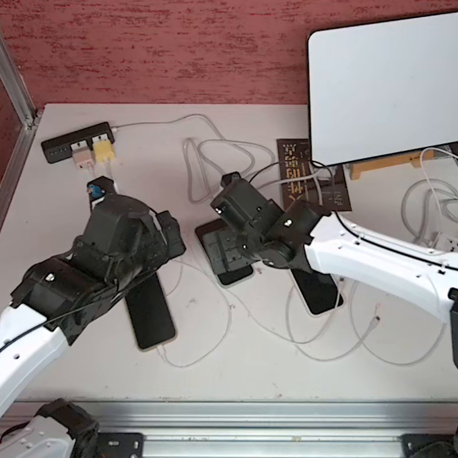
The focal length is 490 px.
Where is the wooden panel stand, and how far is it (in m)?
(356, 171), 1.082 m
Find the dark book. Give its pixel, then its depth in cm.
(298, 173), 109.8 cm
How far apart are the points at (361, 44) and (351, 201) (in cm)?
33.7
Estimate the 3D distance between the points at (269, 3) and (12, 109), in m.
0.69
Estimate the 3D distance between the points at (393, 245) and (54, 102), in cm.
103.3
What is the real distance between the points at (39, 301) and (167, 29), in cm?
72.1
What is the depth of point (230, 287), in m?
0.94
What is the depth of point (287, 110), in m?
1.25
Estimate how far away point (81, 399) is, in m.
0.81
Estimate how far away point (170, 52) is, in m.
1.13
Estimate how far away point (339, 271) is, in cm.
58.8
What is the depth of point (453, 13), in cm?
96.3
